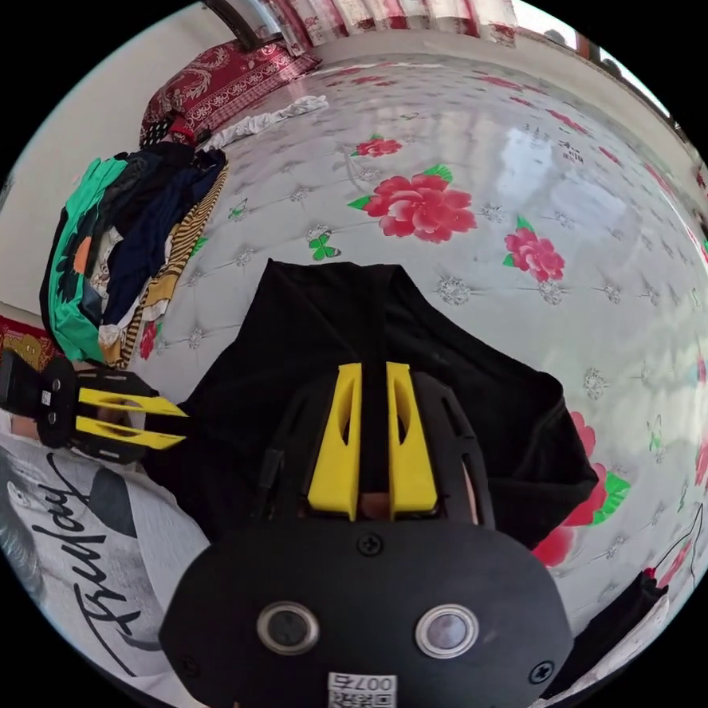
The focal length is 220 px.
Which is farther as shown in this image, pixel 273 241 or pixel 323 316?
pixel 273 241

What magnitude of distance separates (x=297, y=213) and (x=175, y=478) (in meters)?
0.471

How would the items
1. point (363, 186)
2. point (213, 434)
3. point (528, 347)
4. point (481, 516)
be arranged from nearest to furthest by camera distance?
point (481, 516)
point (528, 347)
point (213, 434)
point (363, 186)

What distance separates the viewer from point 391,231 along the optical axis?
0.884 ft

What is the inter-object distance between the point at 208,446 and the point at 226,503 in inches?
3.22

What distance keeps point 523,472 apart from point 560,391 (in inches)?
3.37

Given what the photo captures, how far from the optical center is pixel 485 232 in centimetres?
23.9

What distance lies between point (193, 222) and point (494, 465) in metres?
0.727

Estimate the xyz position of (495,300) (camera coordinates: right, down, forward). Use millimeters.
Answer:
(157, -62, 217)

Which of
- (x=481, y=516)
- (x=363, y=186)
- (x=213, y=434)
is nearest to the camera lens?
(x=481, y=516)

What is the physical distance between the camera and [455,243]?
24.5cm

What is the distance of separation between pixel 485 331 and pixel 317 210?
297 mm

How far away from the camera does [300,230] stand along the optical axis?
30.9 cm

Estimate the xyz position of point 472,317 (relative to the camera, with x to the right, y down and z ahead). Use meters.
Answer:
(0.127, -0.041, 0.220)

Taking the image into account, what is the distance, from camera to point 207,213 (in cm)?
41.0

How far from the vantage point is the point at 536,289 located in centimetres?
20.7

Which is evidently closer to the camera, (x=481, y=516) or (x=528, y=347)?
(x=481, y=516)

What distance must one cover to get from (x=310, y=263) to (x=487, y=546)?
12.42 inches

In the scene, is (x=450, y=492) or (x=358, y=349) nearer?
(x=450, y=492)

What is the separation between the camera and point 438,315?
226mm

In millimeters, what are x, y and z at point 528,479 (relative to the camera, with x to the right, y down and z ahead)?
(169, 118, 154)

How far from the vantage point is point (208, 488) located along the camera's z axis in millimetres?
241

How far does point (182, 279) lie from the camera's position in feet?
1.213
